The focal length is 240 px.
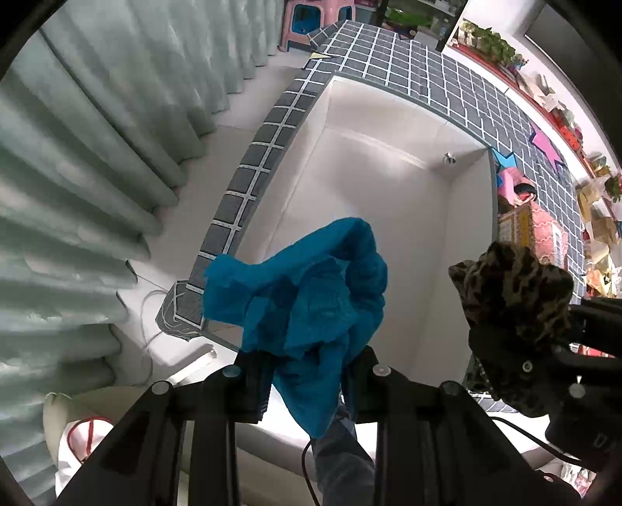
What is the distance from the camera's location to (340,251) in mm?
94

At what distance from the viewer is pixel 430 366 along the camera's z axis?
203mm

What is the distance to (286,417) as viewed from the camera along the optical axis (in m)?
0.704

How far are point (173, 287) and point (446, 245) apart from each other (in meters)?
0.356

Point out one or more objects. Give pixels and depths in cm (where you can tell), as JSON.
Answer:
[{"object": "crumpled blue cloth", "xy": [306, 288], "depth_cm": 8.6}, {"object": "pale green curtain", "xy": [78, 155]}, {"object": "white open box", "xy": [388, 175], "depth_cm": 27.7}]

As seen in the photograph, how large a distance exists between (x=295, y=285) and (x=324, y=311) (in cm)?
1.4

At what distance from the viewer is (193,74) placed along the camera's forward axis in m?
0.578

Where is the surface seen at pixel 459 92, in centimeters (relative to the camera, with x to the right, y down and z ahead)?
(33.5, -37.7, 33.2)

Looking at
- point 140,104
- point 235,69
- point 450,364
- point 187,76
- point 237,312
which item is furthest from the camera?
point 235,69

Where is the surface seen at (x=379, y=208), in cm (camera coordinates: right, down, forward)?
(8.7, -6.7, 26.8)

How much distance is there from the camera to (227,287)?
87 mm

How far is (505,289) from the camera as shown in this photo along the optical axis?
0.061 m

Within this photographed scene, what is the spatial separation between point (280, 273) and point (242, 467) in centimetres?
73.9

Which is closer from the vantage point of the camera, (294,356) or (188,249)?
(294,356)

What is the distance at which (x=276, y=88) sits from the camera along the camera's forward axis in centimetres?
95.8

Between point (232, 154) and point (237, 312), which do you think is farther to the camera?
point (232, 154)

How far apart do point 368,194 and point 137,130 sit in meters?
0.675

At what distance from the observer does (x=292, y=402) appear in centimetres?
8.1
